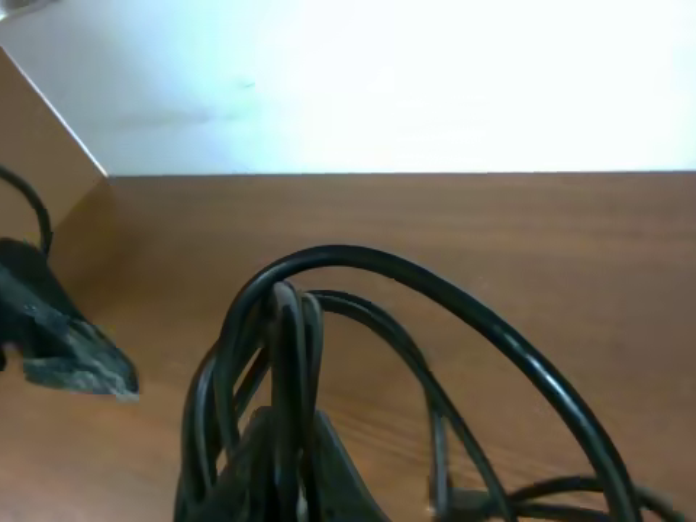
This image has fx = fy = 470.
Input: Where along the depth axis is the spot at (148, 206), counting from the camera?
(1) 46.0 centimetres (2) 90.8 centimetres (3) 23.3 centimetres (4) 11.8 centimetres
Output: (2)
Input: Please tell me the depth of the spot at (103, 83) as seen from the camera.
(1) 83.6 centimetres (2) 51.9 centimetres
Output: (1)
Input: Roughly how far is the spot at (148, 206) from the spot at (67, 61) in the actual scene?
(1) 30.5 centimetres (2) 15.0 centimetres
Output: (1)
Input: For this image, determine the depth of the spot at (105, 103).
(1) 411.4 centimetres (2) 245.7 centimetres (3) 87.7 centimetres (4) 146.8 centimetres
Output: (3)
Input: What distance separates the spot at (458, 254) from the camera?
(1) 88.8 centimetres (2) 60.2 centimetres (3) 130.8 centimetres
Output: (2)
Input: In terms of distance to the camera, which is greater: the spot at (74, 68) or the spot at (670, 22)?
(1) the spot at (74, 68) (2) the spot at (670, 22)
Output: (1)
